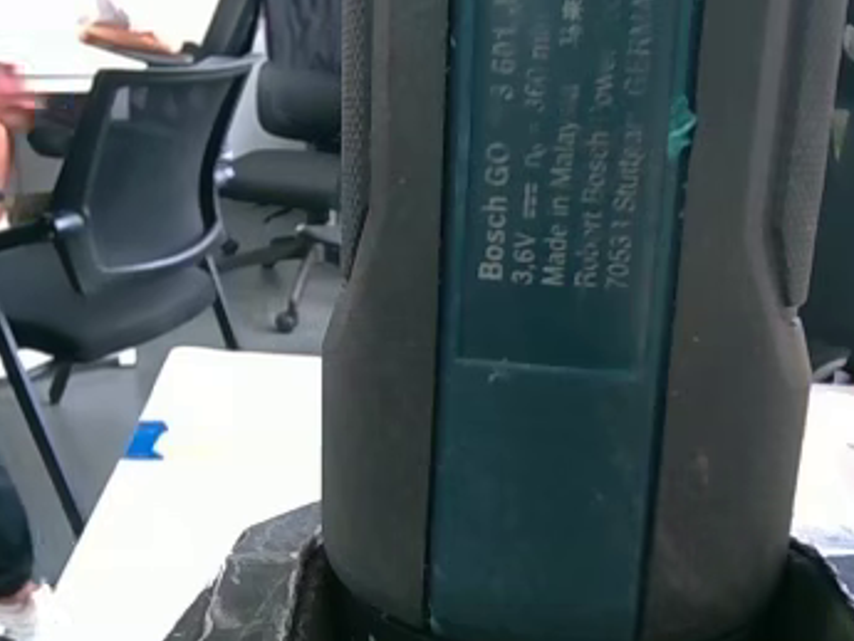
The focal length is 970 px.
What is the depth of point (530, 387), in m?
0.07
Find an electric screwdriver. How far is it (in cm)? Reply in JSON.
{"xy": [595, 18], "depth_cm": 6.0}
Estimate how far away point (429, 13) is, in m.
0.06
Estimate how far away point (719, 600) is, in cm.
7.1
